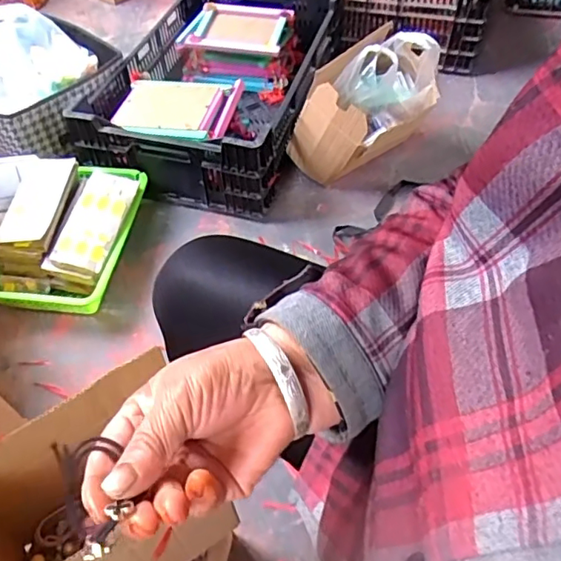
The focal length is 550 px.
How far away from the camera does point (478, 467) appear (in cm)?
21.2

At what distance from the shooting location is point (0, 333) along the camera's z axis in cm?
95.2

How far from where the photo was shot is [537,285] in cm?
21.9

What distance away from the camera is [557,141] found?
0.701 feet

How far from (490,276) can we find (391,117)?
2.712 ft

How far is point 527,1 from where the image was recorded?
4.929 ft

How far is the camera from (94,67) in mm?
1163

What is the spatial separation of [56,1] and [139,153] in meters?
1.08

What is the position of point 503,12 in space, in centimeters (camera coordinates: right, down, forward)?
(63.6, -76.6, 156.1)

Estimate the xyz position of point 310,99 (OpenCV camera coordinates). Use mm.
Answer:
(53, -330, 982)

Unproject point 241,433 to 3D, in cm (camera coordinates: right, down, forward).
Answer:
(-2.1, 7.9, 29.2)

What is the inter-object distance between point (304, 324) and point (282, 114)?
2.679ft

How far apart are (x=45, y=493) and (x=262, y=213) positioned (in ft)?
2.17

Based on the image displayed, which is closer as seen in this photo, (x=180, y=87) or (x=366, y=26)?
(x=180, y=87)

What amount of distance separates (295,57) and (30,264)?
0.84 metres

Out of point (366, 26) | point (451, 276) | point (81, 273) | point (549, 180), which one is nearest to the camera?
point (549, 180)

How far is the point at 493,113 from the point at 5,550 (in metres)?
1.22

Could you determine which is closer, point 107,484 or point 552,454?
point 552,454

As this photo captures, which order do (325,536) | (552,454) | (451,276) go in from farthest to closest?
1. (325,536)
2. (451,276)
3. (552,454)

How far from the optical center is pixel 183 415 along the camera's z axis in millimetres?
267

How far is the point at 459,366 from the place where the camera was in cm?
23.6

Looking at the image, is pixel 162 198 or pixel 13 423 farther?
pixel 162 198

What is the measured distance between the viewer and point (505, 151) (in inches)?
9.00
